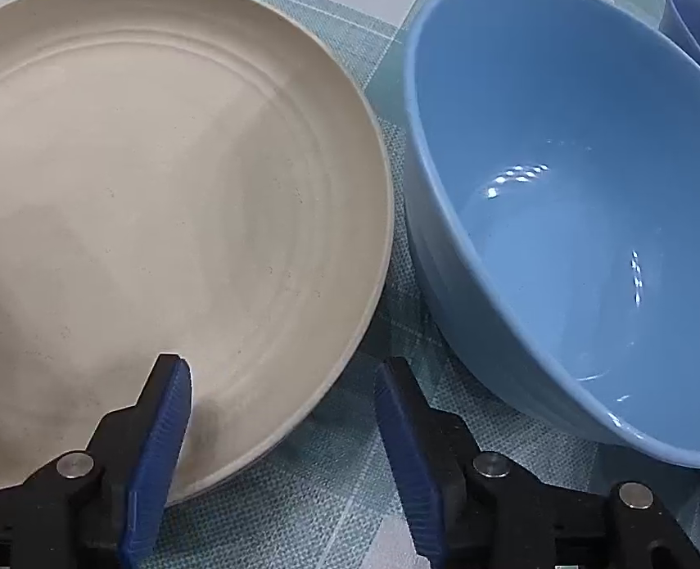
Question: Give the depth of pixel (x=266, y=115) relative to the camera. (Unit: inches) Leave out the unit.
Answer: 7.0

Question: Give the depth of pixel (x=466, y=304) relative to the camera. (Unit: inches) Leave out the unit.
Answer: 4.1

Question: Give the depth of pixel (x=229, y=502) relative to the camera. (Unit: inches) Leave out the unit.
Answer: 5.7

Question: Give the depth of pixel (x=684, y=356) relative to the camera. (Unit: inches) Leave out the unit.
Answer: 5.9

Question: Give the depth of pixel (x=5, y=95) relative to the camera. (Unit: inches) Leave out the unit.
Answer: 6.3

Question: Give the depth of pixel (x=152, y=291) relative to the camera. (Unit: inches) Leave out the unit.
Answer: 6.0

